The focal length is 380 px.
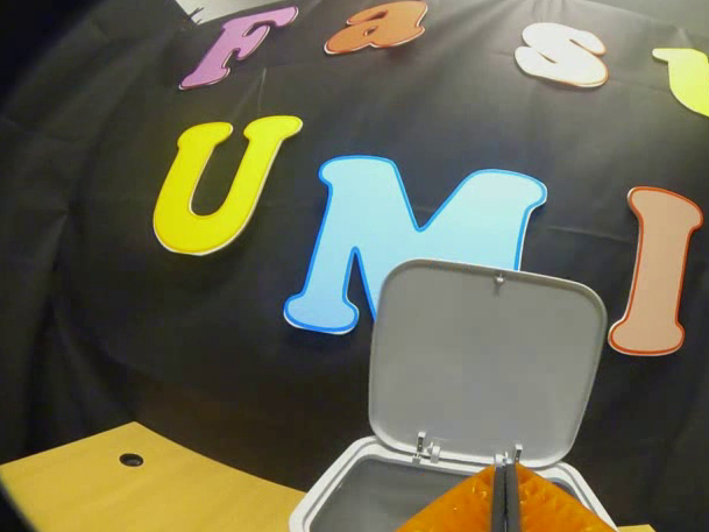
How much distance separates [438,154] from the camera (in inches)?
21.85

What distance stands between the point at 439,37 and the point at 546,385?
745 millimetres

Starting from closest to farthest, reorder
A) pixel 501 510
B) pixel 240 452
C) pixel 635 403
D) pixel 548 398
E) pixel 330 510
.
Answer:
1. pixel 501 510
2. pixel 330 510
3. pixel 548 398
4. pixel 635 403
5. pixel 240 452

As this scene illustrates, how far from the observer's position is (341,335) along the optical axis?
54.7cm

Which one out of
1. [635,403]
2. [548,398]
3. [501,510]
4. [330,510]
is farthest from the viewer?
[635,403]

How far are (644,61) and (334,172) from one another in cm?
68.0

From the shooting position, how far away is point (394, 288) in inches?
12.23

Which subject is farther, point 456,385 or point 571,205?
point 571,205

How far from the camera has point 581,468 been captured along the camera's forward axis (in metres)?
0.42

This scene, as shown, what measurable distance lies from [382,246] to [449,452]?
33.6 cm

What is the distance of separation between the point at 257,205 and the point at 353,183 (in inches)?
7.00

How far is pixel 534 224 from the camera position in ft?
1.60

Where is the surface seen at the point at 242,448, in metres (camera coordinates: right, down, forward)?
(-0.247, 0.362, 0.606)

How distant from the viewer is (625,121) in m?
0.48

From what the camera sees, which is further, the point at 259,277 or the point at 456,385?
the point at 259,277

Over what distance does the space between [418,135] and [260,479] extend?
747mm

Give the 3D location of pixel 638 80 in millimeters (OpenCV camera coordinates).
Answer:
(489, -452, 486)

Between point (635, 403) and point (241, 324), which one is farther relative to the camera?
point (241, 324)

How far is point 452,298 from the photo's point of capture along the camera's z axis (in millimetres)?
296

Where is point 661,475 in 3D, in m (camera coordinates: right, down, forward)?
(0.488, 0.415, 0.367)

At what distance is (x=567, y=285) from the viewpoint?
0.865 ft

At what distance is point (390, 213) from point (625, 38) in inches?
27.37

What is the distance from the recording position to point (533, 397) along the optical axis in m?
0.27
